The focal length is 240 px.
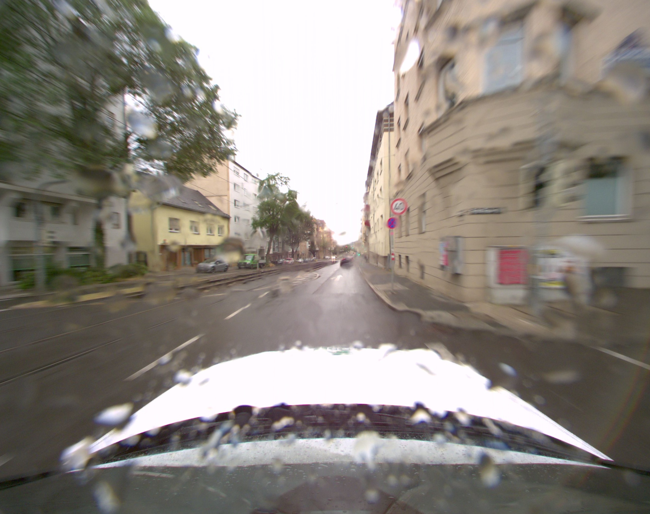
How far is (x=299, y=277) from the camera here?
1710 cm

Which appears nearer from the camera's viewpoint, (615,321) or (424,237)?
(615,321)

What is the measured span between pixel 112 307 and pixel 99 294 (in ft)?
13.5

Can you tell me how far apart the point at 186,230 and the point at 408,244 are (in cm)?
2635

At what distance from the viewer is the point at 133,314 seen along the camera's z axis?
6.72 metres

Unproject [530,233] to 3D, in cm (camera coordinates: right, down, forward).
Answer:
(532, -59, 644)

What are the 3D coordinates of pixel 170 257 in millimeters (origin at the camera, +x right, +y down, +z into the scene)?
(-17299, 196, 26529)

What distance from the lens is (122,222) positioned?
20934mm

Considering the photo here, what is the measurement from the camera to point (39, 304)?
8345 millimetres

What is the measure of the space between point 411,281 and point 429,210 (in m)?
3.38

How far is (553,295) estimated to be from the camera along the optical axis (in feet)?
20.0

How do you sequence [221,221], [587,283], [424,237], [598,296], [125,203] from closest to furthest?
[598,296] → [587,283] → [424,237] → [125,203] → [221,221]

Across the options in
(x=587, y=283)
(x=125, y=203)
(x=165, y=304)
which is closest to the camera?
(x=587, y=283)

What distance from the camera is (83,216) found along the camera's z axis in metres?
17.9

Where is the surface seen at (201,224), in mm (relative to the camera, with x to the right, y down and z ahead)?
(-16756, -4030, 31750)

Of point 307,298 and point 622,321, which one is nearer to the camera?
point 622,321

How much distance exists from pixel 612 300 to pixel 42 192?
85.1ft

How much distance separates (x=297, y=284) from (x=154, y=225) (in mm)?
20046

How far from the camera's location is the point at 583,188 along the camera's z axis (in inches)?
258

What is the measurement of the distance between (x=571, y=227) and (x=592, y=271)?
1336 mm

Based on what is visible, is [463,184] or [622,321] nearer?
[622,321]

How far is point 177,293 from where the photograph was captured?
1073cm

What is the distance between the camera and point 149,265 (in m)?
24.9
